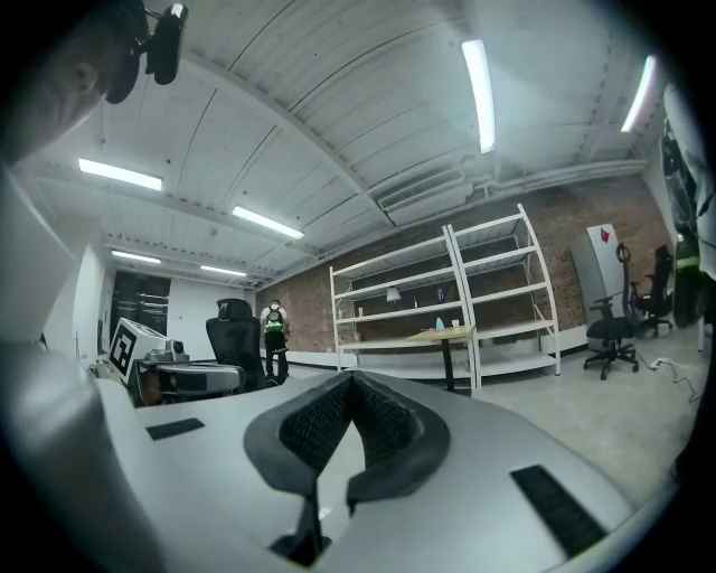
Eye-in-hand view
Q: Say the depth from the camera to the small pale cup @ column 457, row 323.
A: 155 centimeters
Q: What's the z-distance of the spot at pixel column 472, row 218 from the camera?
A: 231 centimeters
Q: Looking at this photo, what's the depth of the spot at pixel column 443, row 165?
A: 189 centimeters
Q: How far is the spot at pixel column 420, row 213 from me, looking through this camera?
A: 251 centimeters
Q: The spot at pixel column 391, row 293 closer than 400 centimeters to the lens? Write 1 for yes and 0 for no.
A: 1
